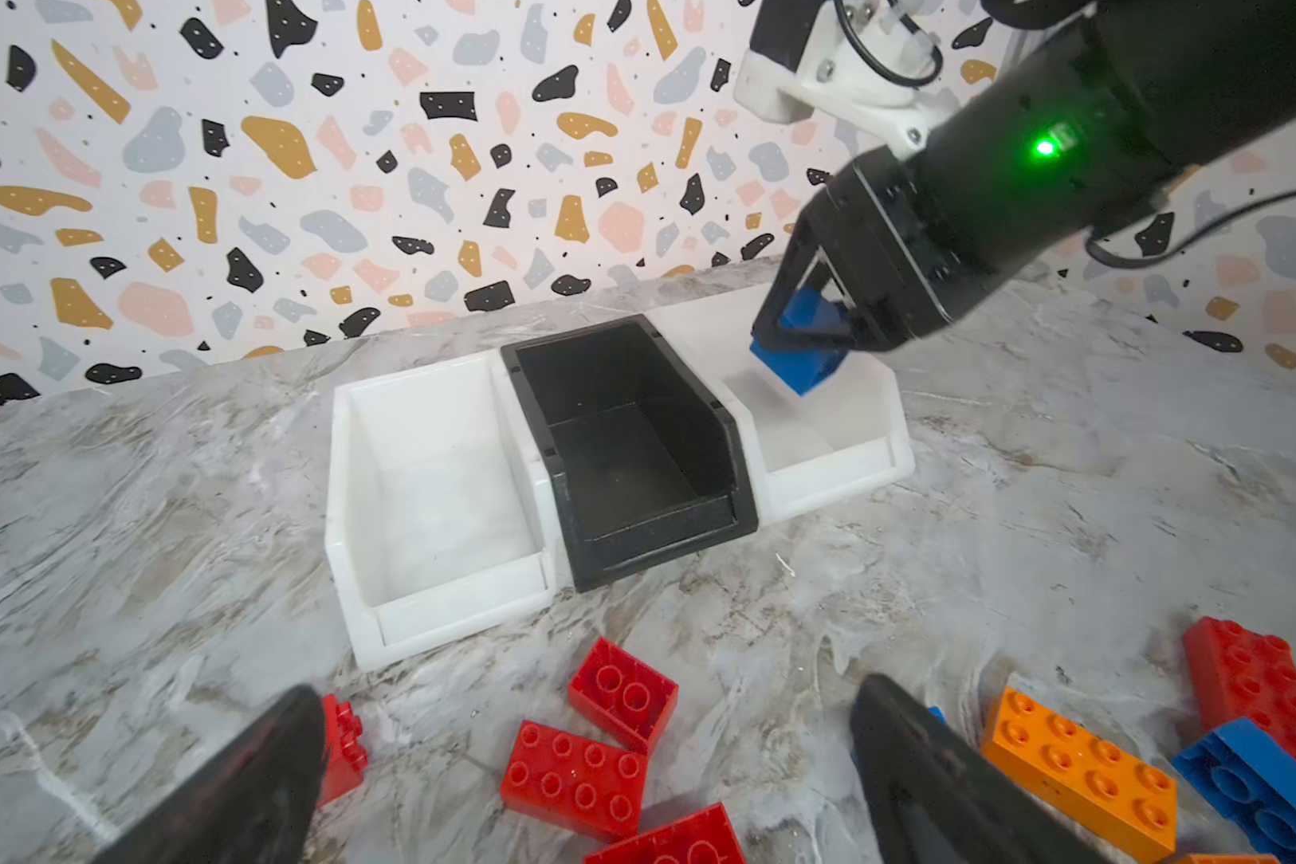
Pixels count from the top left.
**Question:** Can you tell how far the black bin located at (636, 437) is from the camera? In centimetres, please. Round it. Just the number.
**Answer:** 44

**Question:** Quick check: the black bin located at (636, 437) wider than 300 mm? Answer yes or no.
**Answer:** No

